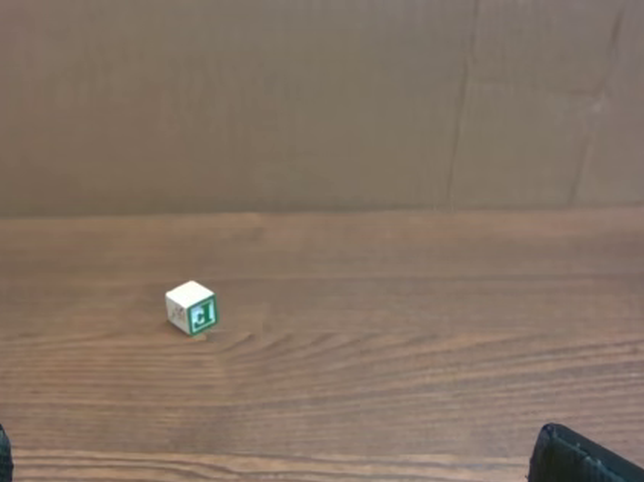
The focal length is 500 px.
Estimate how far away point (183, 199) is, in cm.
64.5
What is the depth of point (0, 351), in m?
0.399
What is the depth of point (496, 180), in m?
0.588
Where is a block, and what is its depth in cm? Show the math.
Pixel: (193, 310)
Edges: (181, 285), (203, 330)
Apparent size = √((203 − 181)² + (330 − 285)²) = 50 px
Physical size ≈ 4.1 cm
Depth = focal length × physical size ÷ apparent size = 500 × 4.1 ÷ 50 = 41.0 cm
